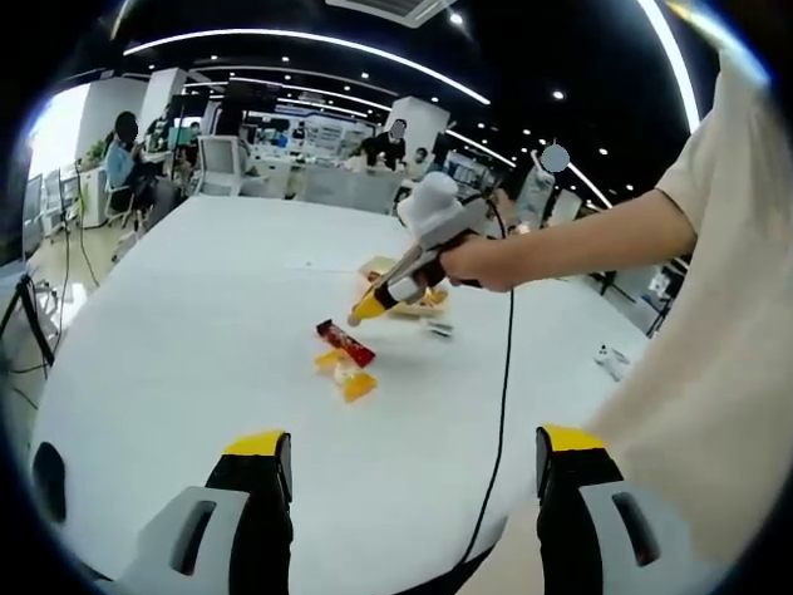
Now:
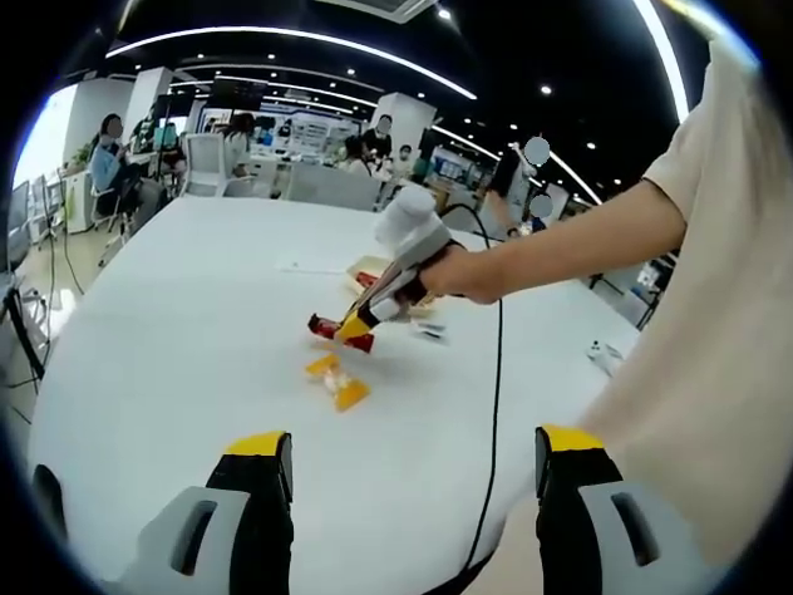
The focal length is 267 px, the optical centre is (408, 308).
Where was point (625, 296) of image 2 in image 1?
[636, 304]
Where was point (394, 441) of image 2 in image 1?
[399, 434]
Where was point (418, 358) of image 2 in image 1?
[426, 356]
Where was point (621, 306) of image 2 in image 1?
[632, 314]
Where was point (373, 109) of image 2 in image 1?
[387, 113]
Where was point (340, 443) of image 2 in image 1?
[345, 434]
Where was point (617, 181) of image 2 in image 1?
[630, 187]
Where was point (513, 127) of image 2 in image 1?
[526, 132]
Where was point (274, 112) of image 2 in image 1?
[288, 114]
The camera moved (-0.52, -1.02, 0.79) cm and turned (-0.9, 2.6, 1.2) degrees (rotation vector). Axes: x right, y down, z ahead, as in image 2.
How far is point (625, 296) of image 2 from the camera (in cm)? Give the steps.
Match in image 1: (636, 304)
Lens distortion: too large to triangulate
Estimated depth ≈ 397.3 cm
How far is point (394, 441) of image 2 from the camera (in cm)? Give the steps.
Match in image 1: (399, 434)
Lens distortion: too large to triangulate
Estimated depth ≈ 28.4 cm
